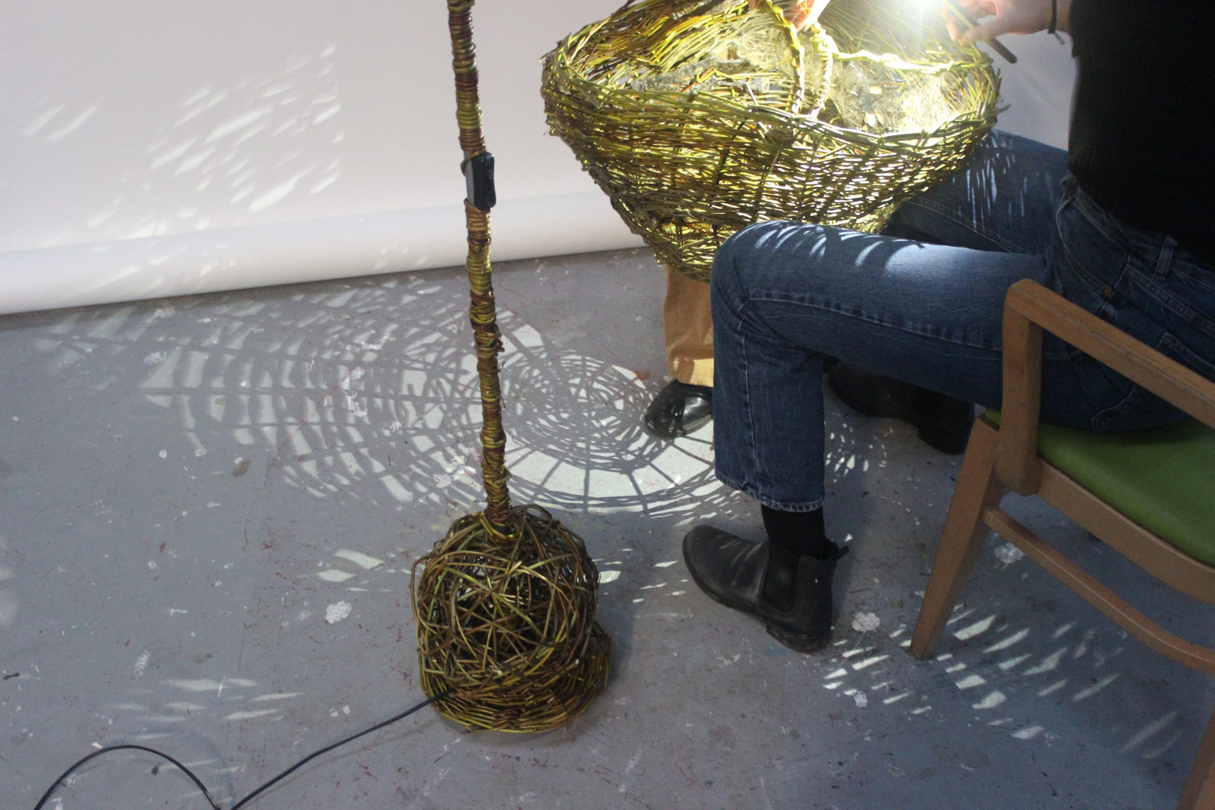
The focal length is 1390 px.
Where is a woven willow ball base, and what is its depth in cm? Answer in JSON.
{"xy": [510, 623], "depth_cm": 201.6}
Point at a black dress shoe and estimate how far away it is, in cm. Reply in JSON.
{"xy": [767, 585], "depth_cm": 226.0}
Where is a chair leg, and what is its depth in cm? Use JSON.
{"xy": [960, 537], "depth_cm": 210.3}
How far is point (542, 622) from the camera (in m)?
2.02
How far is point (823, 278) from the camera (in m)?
1.93
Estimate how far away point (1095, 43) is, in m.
1.69
